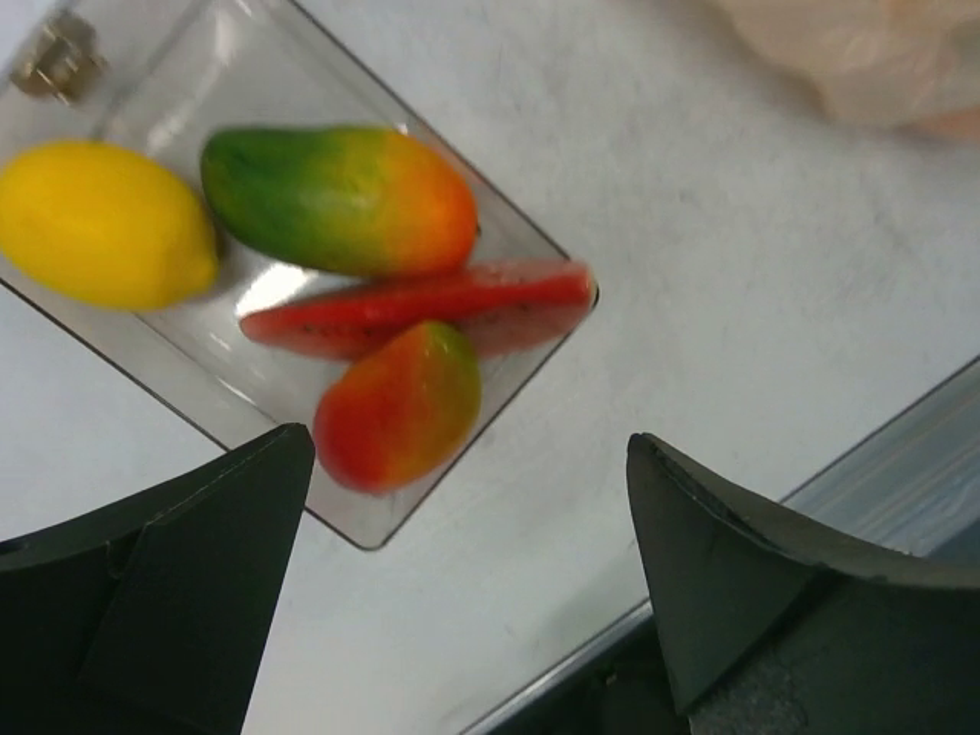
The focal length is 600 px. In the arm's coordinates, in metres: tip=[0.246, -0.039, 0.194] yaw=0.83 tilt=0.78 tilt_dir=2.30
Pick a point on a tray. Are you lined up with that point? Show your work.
Tray: pixel (175, 69)
Spot straight below the gripper: (454, 392)
Error right in the picture ≈ -0.130 m
Error up in the picture ≈ 0.144 m
Picture right, in the arm's axes = (cos(yaw), sin(yaw)) = (cos(0.83), sin(0.83)) = (0.675, 0.738)
Picture up, in the arm's axes = (-sin(yaw), cos(yaw)) = (-0.738, 0.675)
Move = error right × picture right + error up × picture up = -0.130 × (0.675, 0.738) + 0.144 × (-0.738, 0.675) = (-0.194, 0.001) m
Goal = tip + move = (0.246, -0.039) + (-0.194, 0.001) = (0.052, -0.038) m
Length of the move = √((-0.194)² + 0.001²) = 0.194 m
Lined up (within 0.02 m)? 0.194 ≥ 0.02, so no
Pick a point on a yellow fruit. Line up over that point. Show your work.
Yellow fruit: pixel (100, 222)
Spot straight below the gripper: (454, 392)
Error right in the picture ≈ -0.137 m
Error up in the picture ≈ 0.065 m
Picture right, in the arm's axes = (cos(yaw), sin(yaw)) = (cos(0.83), sin(0.83)) = (0.675, 0.738)
Picture up, in the arm's axes = (-sin(yaw), cos(yaw)) = (-0.738, 0.675)
Move = error right × picture right + error up × picture up = -0.137 × (0.675, 0.738) + 0.065 × (-0.738, 0.675) = (-0.140, -0.057) m
Goal = tip + move = (0.246, -0.039) + (-0.140, -0.057) = (0.106, -0.096) m
Length of the move = √((-0.140)² + (-0.057)²) = 0.151 m
Lined up to begin with (within 0.02 m)? 0.151 ≥ 0.02, so no
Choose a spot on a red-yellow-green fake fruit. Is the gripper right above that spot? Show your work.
Red-yellow-green fake fruit: pixel (403, 406)
Spot straight below the gripper: (454, 392)
Error right in the picture ≈ -0.019 m
Error up in the picture ≈ -0.006 m
Picture right, in the arm's axes = (cos(yaw), sin(yaw)) = (cos(0.83), sin(0.83)) = (0.675, 0.738)
Picture up, in the arm's axes = (-sin(yaw), cos(yaw)) = (-0.738, 0.675)
Move = error right × picture right + error up × picture up = -0.019 × (0.675, 0.738) + (-0.006) × (-0.738, 0.675) = (-0.008, -0.018) m
Goal = tip + move = (0.246, -0.039) + (-0.008, -0.018) = (0.238, -0.057) m
Length of the move = √((-0.008)² + (-0.018)²) = 0.01970 m
Lined up (within 0.02 m)? 0.01970 < 0.02, so yes
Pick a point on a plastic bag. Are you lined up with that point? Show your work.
Plastic bag: pixel (885, 62)
Spot straight below the gripper: (454, 392)
Error right in the picture ≈ 0.184 m
Error up in the picture ≈ 0.138 m
Picture right, in the arm's axes = (cos(yaw), sin(yaw)) = (cos(0.83), sin(0.83)) = (0.675, 0.738)
Picture up, in the arm's axes = (-sin(yaw), cos(yaw)) = (-0.738, 0.675)
Move = error right × picture right + error up × picture up = 0.184 × (0.675, 0.738) + 0.138 × (-0.738, 0.675) = (0.022, 0.229) m
Goal = tip + move = (0.246, -0.039) + (0.022, 0.229) = (0.268, 0.190) m
Length of the move = √(0.022² + 0.229²) = 0.230 m
Lined up (within 0.02 m)? 0.230 ≥ 0.02, so no
